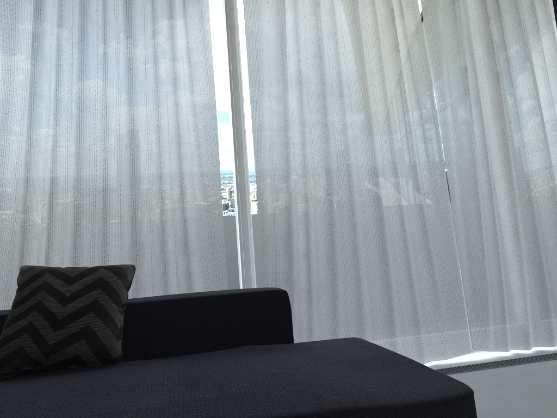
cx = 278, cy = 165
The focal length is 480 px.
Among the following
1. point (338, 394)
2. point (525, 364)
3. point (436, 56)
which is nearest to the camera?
point (338, 394)

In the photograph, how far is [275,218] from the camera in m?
2.56

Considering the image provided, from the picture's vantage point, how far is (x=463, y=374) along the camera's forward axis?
232cm

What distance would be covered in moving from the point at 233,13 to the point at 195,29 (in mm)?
270

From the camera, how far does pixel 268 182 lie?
259 centimetres

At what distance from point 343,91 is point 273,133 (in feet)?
1.57

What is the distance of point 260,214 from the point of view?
2521 mm

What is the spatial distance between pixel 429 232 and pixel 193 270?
1.31 m

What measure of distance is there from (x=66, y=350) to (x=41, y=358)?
0.07 m

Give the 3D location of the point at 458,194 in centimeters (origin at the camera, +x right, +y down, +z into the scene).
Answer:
(105, 16, 281)

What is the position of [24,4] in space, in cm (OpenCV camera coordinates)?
(-136, -87, 257)

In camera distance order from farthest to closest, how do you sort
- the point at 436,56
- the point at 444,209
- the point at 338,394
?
the point at 436,56
the point at 444,209
the point at 338,394

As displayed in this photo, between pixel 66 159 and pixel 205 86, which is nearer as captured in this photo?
pixel 66 159

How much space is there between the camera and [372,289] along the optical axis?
2593mm

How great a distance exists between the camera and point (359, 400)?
106cm

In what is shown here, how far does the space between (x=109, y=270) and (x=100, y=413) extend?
75 cm

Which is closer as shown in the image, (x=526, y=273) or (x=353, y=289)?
(x=353, y=289)

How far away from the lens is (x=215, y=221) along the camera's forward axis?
2.52 m

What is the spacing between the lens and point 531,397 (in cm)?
191

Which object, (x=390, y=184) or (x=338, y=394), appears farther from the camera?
(x=390, y=184)

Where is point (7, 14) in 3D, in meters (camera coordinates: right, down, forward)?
(-1.42, -0.79, 2.53)

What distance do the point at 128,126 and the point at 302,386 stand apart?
1751mm

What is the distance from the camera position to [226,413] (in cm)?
102
